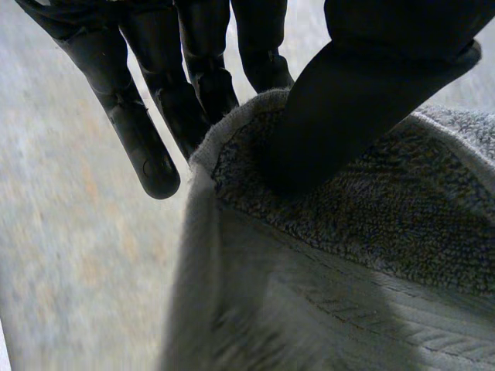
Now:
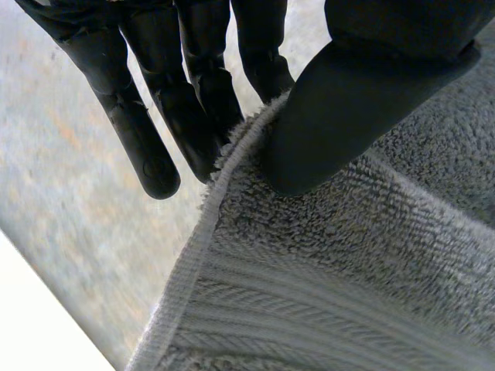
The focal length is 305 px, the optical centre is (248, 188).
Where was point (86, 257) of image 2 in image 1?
[58, 317]
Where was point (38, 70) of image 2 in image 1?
[87, 126]
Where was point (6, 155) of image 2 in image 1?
[27, 193]
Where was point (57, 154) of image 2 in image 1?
[73, 204]
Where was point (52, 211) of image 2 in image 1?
[45, 258]
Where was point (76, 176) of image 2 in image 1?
[82, 230]
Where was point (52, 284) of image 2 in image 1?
[11, 338]
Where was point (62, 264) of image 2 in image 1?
[31, 318]
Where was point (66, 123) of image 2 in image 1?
[93, 178]
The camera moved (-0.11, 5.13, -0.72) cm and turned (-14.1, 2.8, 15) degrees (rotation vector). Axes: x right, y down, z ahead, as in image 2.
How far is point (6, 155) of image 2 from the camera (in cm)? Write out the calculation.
In image 1: (27, 193)
Lens distortion: small
Corrected for the turn = (27, 193) rotated by (14.1, -2.8, -15) degrees = (2, 179)
Disparity in y = 179 - 155 = 24 px
Pixels from centre = 179 - 188 = -9 px
Depth = (focal length * move down - pixels from centre * move ahead) / disparity = (305 * 5.13 - (-9) * (-0.72)) / 24 = (1564.65 - 6.48) / 24 = 1558.17 / 24 = 64.9 cm
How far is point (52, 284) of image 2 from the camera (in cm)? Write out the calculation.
In image 1: (11, 338)
Lens distortion: small
Corrected for the turn = (11, 338) rotated by (14.1, -2.8, -15) degrees = (48, 310)
Disparity in y = 310 - 284 = 26 px
Pixels from centre = 310 - 188 = 122 px
Depth = (focal length * move down - pixels from centre * move ahead) / disparity = (305 * 5.13 - 122 * (-0.72)) / 26 = (1564.65 - (-87.84)) / 26 = 1652.49 / 26 = 63.6 cm
